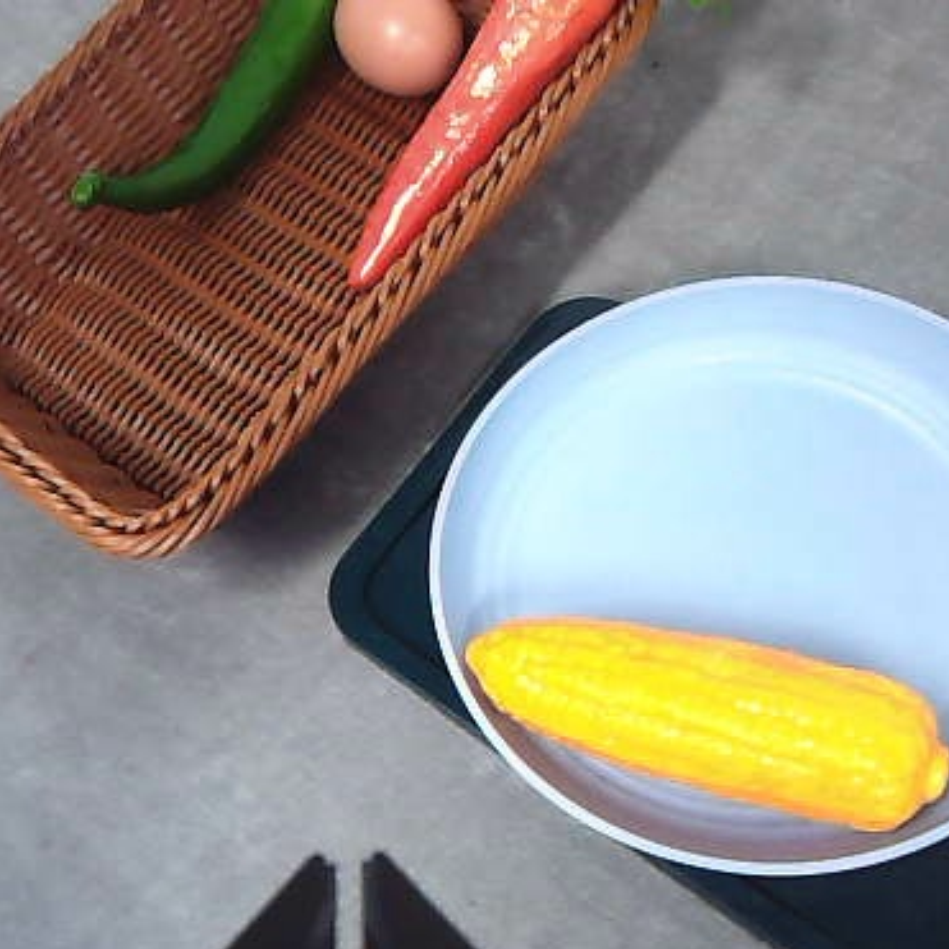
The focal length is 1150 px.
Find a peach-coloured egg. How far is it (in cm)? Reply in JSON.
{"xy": [400, 39], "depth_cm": 44.6}
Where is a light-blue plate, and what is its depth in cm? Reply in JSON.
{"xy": [732, 433], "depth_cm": 40.1}
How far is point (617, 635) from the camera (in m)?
0.349
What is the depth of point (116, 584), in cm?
43.8
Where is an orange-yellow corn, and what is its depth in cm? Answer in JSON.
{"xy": [707, 722], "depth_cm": 32.6}
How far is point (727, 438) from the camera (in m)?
0.400
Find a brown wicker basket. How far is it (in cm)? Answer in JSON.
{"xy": [65, 331], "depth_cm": 47.9}
